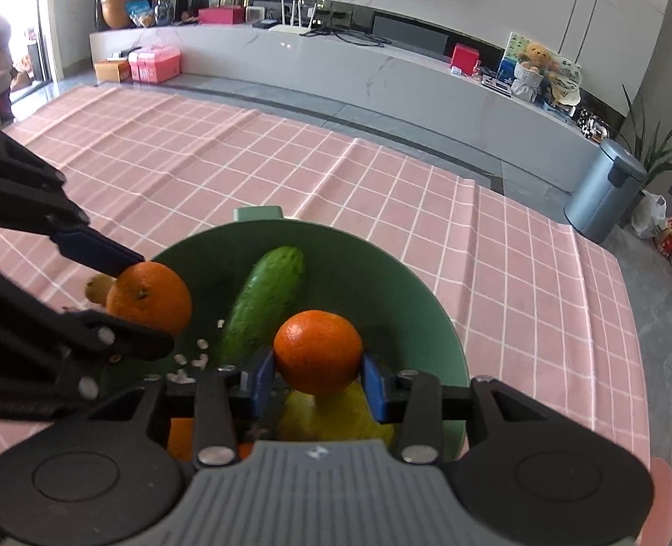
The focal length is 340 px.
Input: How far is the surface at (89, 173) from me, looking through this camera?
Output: ~35 cm
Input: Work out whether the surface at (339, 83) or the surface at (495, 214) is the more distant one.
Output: the surface at (339, 83)
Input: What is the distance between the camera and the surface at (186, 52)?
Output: ~154 cm
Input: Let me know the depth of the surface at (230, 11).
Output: ~144 cm
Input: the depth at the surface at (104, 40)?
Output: ~157 cm
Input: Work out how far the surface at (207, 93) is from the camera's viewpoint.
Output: ~147 cm
